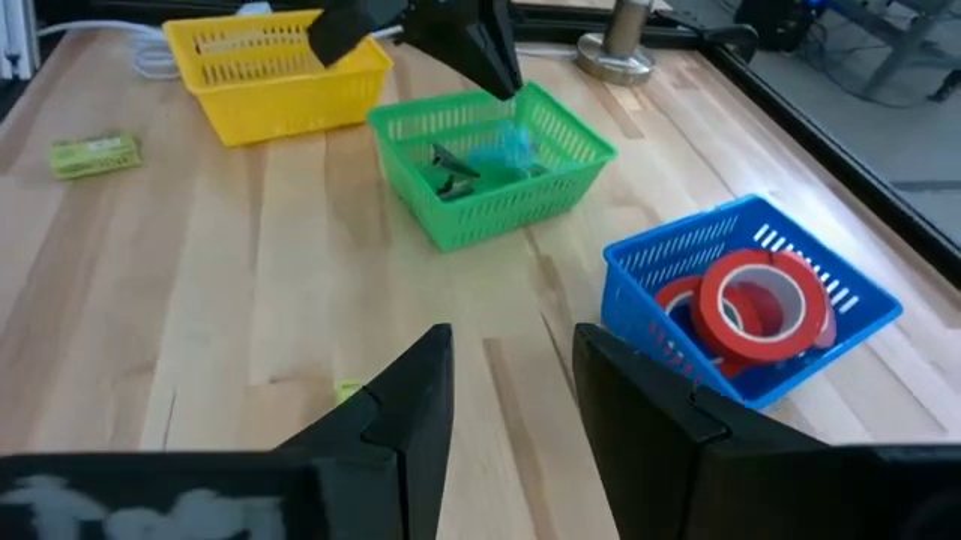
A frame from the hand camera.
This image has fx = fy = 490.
Operator: How much approach distance remains between the fingertips and the green bin located at (455, 120)? Use inches. Digits only.
Robot: 12.3
Operator: how much do i slide the jaws over and up or down so they're lined up on the green bin located at (455, 120)
Use inches. Digits only. Use signs: + is right and down.
Robot: [-1.2, -1.1]
Operator: Along the approach axis only, how far from the fingertips to the yellow bin located at (268, 92)? Use inches. Digits only.
Robot: 11.4
Operator: Which way, and how far, should the hand shift sideways to be centered on the blue basket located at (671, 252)? Use inches. Digits only. Use signs: + is right.
Robot: 4.6
Operator: how far till the fingertips are even with the blue basket
Use inches. Digits only.
Robot: 8.4
Operator: sideways and vertical correction to aim the gripper at the yellow bin located at (268, 92)? Use inches. Digits only. Count right and down as positive.
Robot: [-6.6, -2.0]
